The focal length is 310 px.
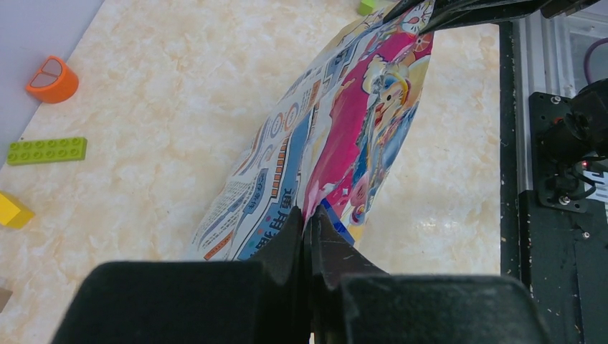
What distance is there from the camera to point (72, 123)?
17.84 inches

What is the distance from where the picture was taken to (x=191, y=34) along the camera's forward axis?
0.523 metres

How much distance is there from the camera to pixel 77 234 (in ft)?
1.312

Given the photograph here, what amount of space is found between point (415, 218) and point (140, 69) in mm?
481

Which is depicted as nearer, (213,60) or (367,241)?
(367,241)

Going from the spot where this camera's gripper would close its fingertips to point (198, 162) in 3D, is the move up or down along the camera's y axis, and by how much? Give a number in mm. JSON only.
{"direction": "up", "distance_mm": 33}

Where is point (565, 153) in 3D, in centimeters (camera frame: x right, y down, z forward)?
(36.9, -2.7, 44.1)

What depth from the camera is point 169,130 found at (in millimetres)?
459

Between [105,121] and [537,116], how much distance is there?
26.45 inches

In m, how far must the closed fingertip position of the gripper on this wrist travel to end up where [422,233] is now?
0.327

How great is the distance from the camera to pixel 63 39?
1.571 feet

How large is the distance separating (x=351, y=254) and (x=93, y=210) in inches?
17.37

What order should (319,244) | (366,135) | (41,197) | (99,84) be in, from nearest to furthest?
(319,244), (366,135), (41,197), (99,84)

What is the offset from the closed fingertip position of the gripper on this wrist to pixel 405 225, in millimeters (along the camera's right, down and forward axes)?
(134, 55, 282)

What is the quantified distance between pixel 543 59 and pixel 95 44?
768 mm

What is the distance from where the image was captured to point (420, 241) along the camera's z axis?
0.425 metres

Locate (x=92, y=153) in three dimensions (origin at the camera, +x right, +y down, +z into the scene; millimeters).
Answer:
(-311, -27, 440)

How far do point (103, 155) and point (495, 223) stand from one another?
0.568m

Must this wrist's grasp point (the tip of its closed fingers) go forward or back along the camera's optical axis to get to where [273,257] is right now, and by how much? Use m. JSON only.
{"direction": "back", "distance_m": 0.062}

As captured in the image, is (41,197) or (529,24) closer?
(41,197)

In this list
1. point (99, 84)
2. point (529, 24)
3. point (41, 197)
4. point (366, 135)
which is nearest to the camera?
point (366, 135)

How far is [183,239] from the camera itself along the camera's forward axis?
406 mm

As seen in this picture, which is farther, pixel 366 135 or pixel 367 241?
pixel 367 241

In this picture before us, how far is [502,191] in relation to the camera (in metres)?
0.461

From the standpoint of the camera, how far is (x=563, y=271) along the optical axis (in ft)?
1.364

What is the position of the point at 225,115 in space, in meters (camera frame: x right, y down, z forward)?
(-0.128, -0.086, 0.473)

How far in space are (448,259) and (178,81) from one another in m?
0.481
